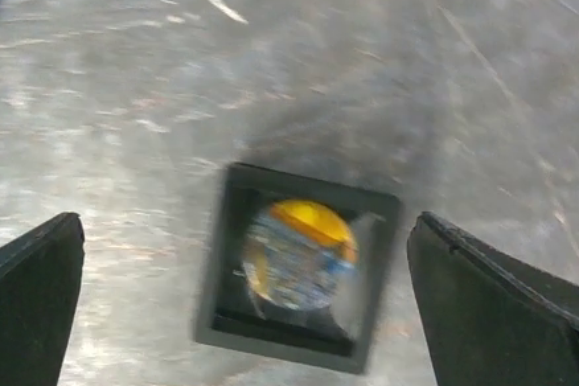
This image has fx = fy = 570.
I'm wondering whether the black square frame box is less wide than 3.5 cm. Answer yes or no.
No
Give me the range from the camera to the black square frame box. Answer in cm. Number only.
23.3
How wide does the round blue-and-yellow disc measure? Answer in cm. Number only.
4.2
